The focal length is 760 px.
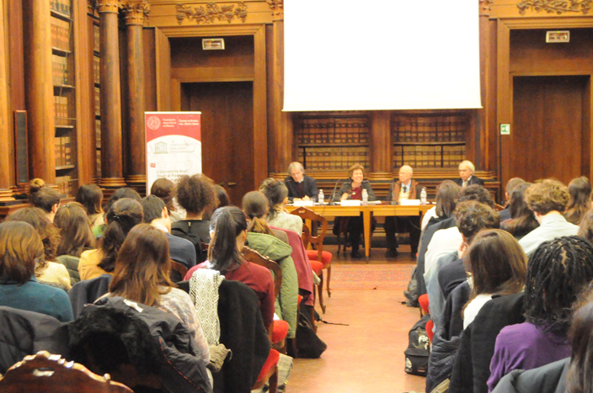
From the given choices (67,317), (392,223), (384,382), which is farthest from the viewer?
(392,223)

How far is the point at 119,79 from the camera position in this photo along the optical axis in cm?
986

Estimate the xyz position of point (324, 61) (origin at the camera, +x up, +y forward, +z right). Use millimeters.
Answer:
(1829, 10197, 382)

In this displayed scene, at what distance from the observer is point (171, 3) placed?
1064cm

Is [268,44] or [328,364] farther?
[268,44]

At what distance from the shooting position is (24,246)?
273cm

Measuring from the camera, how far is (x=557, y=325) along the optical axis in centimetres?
189

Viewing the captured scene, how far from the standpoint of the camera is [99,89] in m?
9.90

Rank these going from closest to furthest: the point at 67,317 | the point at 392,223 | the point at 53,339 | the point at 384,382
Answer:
the point at 53,339 → the point at 67,317 → the point at 384,382 → the point at 392,223

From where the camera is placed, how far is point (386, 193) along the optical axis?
10461 millimetres

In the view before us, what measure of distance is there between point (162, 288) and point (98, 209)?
9.35 feet

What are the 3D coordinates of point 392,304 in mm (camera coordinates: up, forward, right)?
(-955, 6667, 848)

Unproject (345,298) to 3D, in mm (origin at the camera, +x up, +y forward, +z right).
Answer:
(-941, 6953, 455)

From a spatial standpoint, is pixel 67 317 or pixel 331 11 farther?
pixel 331 11

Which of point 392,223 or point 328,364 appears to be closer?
point 328,364

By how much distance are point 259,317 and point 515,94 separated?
8.60 m

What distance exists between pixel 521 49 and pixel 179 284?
8.74m

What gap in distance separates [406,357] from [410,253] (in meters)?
4.79

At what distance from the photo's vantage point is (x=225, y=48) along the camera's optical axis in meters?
11.0

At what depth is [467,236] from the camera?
12.1 feet

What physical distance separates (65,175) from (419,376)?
556 centimetres

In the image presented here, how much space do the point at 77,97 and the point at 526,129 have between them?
6221 millimetres

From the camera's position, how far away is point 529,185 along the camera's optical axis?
4.69 metres
